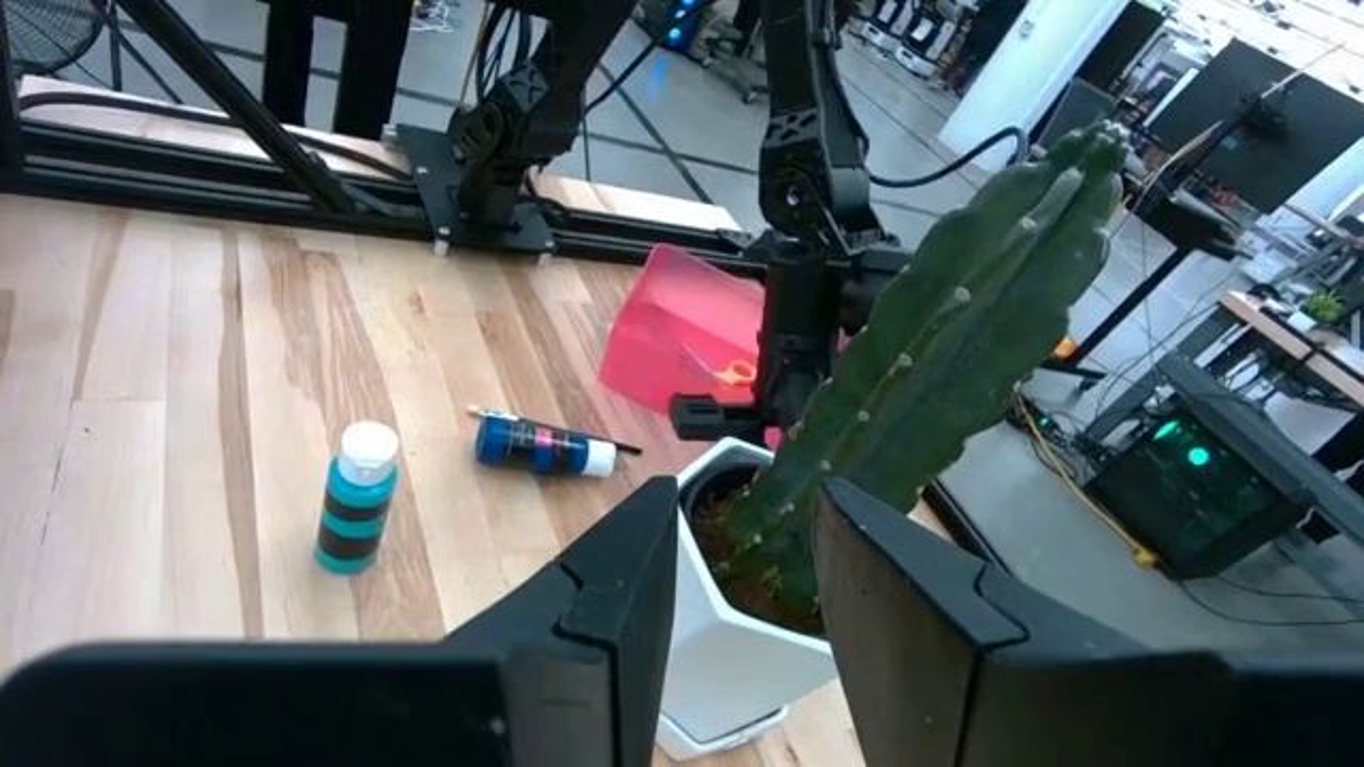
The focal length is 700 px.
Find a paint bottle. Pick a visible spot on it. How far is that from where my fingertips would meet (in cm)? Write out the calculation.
Where the fingertips would meet: at (748, 504), depth ≈ 10.9 cm
Paint bottle: at (363, 471), depth ≈ 35.4 cm
Forward = object depth - fingertip depth = 35.4 - 10.9 = 24.5 cm
Right of the fingertips ≈ -17.4 cm
Down from the fingertips ≈ 2.5 cm
Distance = √(forward² + right² + down²) = √(24.5² + (-17.4)² + 2.5²) = 30.2 cm
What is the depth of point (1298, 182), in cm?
256.4
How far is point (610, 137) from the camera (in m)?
3.418
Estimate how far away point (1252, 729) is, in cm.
3.5
